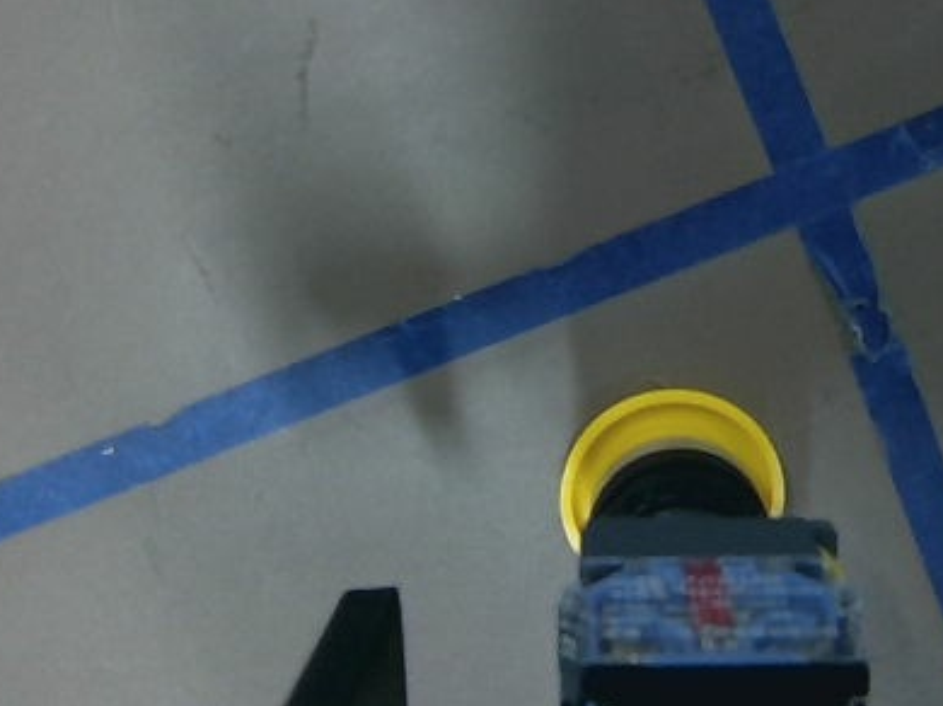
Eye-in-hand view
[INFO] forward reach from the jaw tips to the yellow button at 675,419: 3.6 cm
